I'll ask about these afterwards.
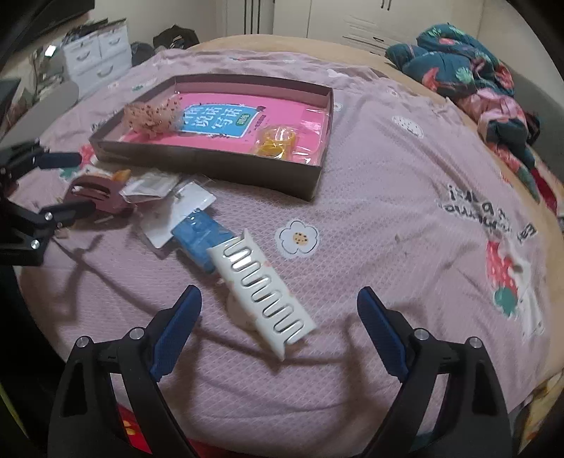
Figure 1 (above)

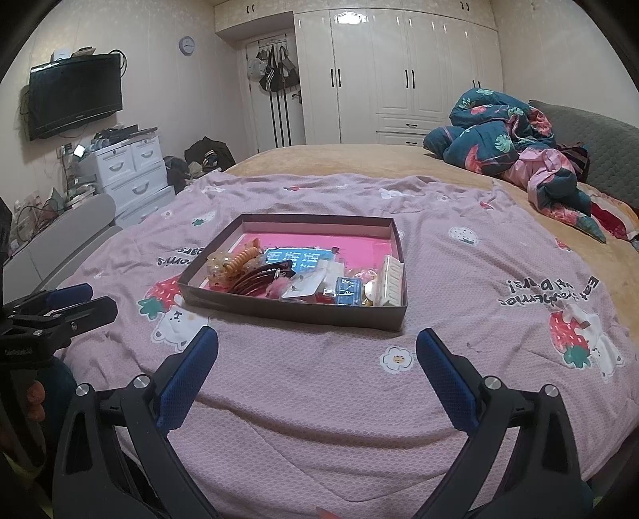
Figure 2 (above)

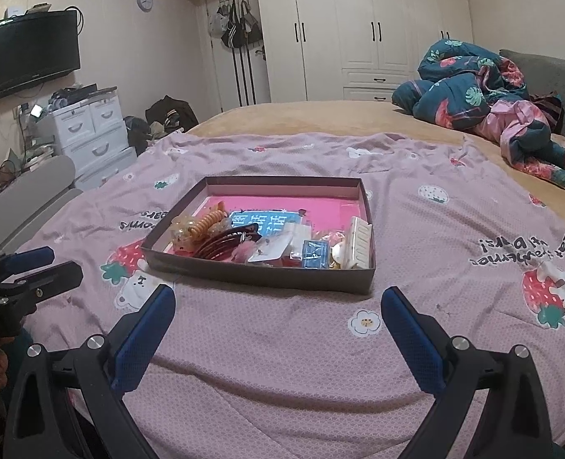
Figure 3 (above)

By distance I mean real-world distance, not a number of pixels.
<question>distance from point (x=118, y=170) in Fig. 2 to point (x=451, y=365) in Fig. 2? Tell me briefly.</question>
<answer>approx 1640 mm</answer>
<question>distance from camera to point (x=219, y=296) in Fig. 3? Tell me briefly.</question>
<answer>282 mm or so.</answer>
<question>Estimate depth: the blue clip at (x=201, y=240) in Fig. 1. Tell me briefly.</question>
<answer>Looks like 138 mm.</answer>
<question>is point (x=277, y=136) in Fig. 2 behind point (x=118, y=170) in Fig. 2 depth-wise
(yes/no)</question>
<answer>yes</answer>
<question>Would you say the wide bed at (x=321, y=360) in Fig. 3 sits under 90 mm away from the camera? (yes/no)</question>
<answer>no</answer>
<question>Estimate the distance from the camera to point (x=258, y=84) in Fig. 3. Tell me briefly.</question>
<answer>I'd say 2949 mm.</answer>
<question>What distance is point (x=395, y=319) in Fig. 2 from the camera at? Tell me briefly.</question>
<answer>Looks like 260 mm.</answer>
